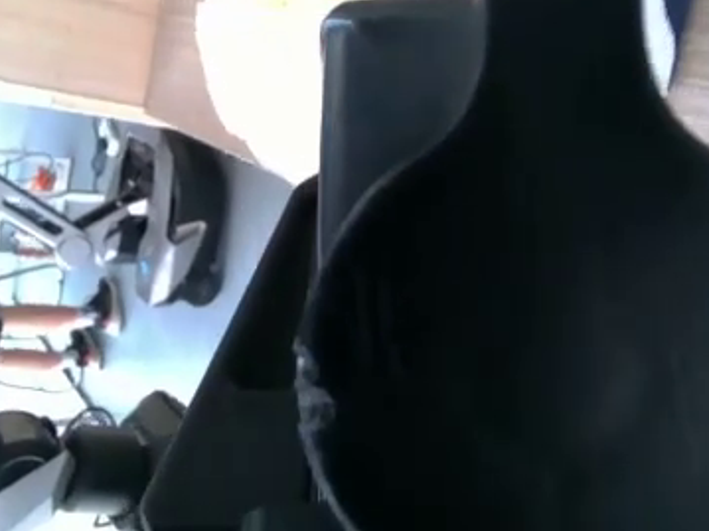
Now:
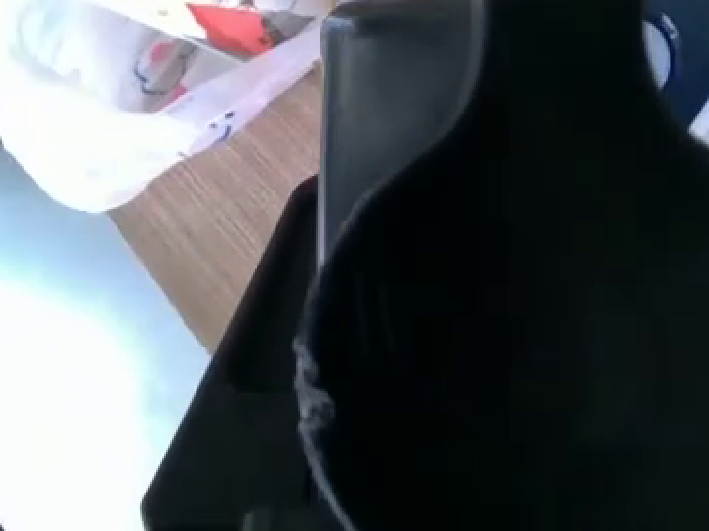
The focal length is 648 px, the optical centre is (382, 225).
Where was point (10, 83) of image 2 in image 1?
[274, 107]
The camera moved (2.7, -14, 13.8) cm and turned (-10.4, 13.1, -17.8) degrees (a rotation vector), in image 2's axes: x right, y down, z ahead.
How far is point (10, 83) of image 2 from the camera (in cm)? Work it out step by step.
Same point in image 1: (274, 107)
Lens distortion: small
With the camera's turn undone = (274, 107) rotated by (10.4, -13.1, 17.8) degrees = (171, -87)
Disparity in y = -87 - 83 = -170 px
Pixels from centre = -87 - 225 = -312 px
Depth = (focal length · move down - pixels from centre · move ahead) / disparity = (648 · (-14) - (-312) · 13.8) / (-170) = (-9072 - (-4305.6)) / (-170) = -4766.4 / (-170) = 28.0 cm
